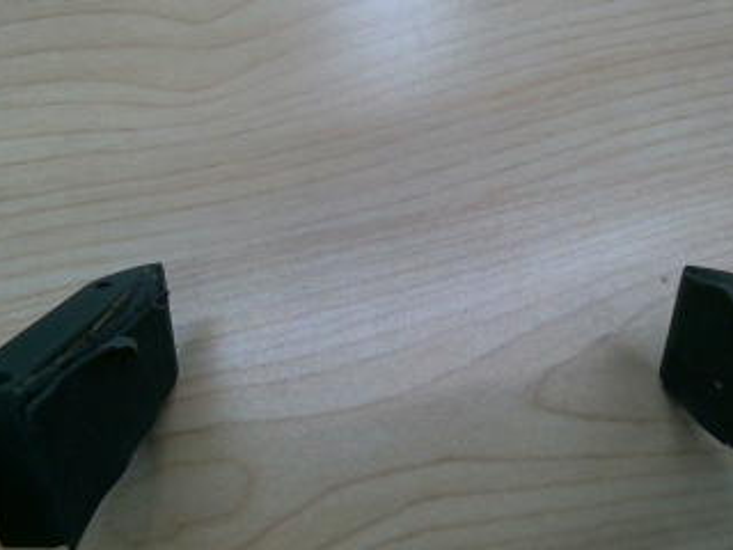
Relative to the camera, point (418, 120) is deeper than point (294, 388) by 2.6 cm.
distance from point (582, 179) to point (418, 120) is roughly 4.1 cm
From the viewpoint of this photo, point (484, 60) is 13.0 cm away.
